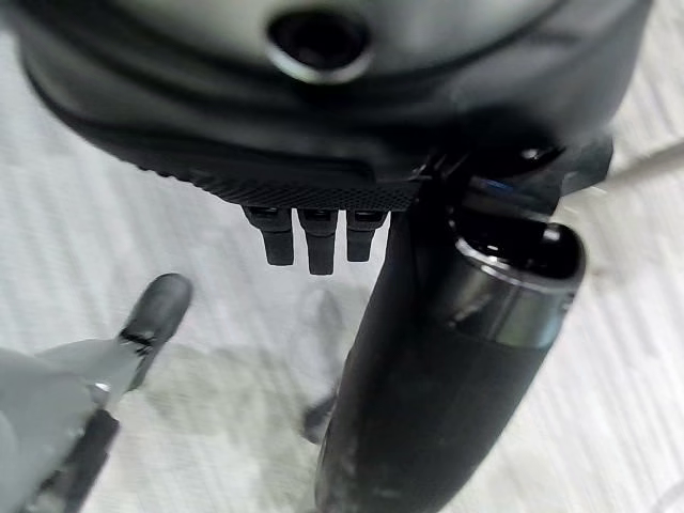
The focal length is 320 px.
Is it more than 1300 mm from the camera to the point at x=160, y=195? no
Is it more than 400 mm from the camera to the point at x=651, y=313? yes
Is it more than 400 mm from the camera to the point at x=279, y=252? no
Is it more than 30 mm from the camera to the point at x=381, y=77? yes
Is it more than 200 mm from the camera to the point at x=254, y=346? yes
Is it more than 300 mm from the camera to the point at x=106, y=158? yes
